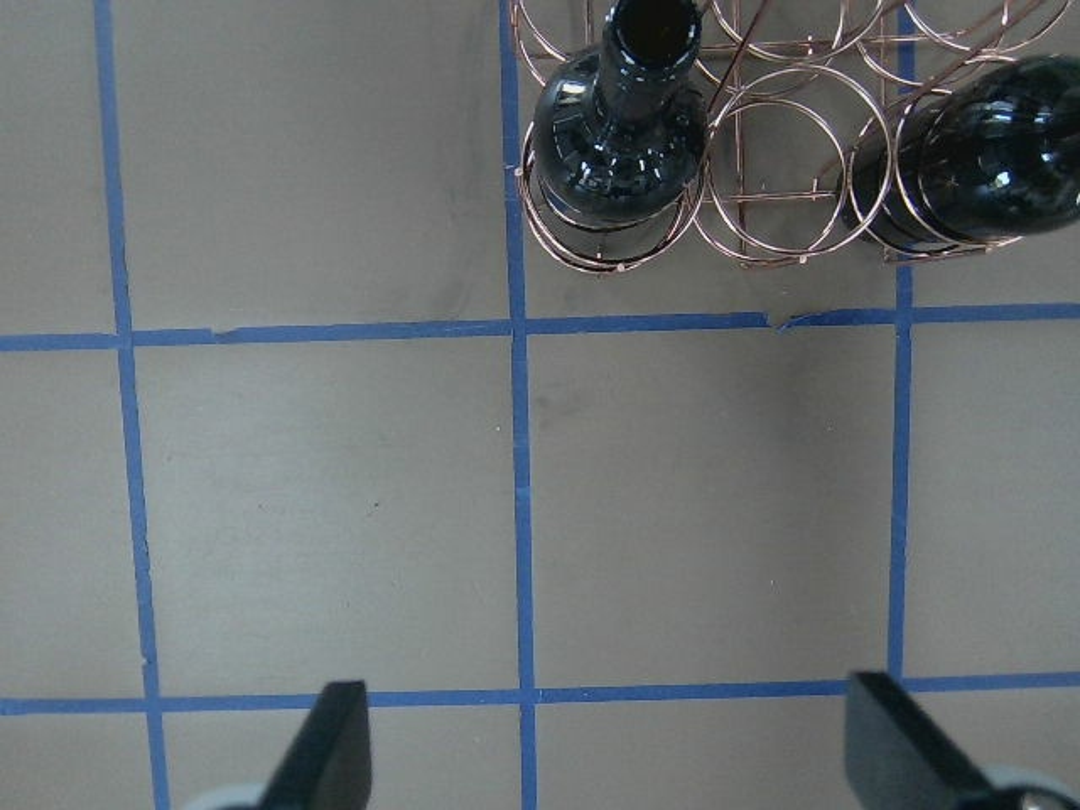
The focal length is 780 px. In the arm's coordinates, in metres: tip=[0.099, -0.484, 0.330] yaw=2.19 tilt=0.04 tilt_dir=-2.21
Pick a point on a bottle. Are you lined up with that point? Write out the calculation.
Bottle: at (620, 113)
Going straight down, the gripper lands at: (572, 470)
Gap right in the image ≈ 0.014 m
Gap up in the image ≈ 0.153 m
Image right, in the arm's axes = (cos(yaw), sin(yaw)) = (cos(2.19), sin(2.19)) = (-0.580, 0.814)
Image up, in the arm's axes = (-sin(yaw), cos(yaw)) = (-0.814, -0.580)
Move = gap right × image right + gap up × image up = 0.014 × (-0.580, 0.814) + 0.153 × (-0.814, -0.580) = (-0.133, -0.077) m
Goal = tip + move = (0.099, -0.484) + (-0.133, -0.077) = (-0.034, -0.561) m
Distance to move = √((-0.133)² + (-0.077)²) = 0.154 m
Lined up (within 0.02 m)? 0.154 ≥ 0.02, so no
